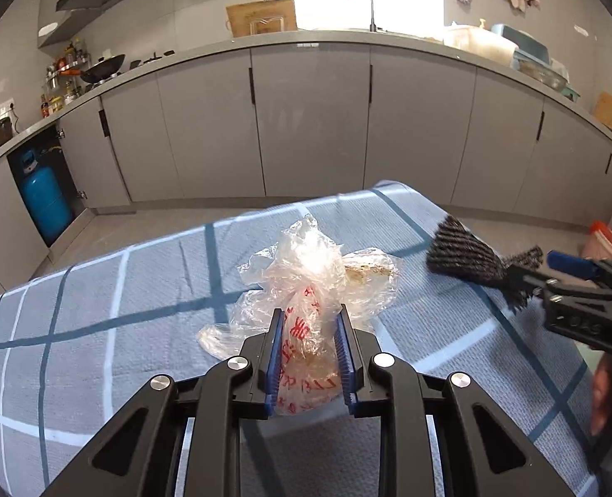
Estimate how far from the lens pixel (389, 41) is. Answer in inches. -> 24.7 inches.
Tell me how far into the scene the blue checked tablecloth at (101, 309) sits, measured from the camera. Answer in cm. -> 18.1 centimeters.
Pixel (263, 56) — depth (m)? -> 0.718 meters.
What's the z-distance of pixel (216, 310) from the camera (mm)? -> 186 millimeters.
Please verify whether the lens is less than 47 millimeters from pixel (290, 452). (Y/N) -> N.
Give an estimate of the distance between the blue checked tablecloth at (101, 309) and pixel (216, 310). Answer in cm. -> 12.5 centimeters.
